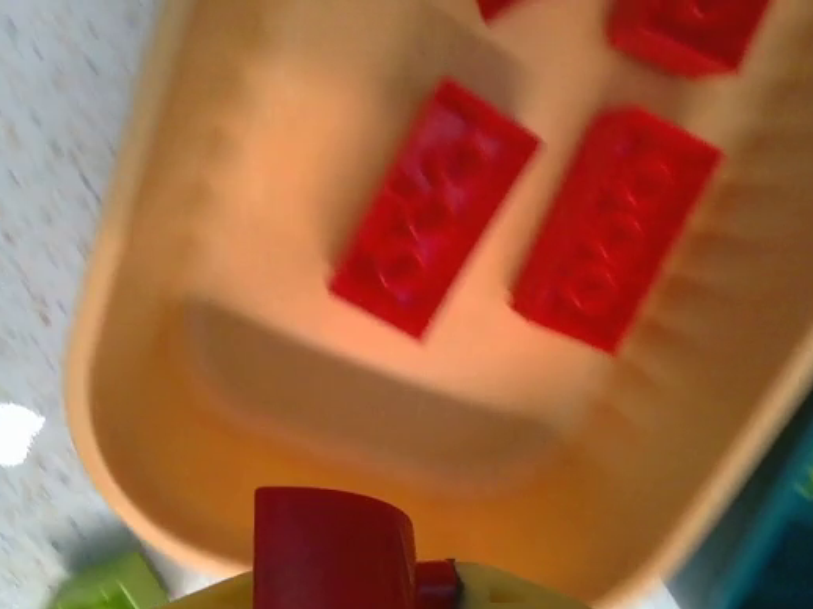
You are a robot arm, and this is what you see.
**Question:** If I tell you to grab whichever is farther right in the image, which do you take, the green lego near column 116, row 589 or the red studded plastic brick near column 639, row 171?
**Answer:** the red studded plastic brick

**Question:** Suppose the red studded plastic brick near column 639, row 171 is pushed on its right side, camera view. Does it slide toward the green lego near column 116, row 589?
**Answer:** yes

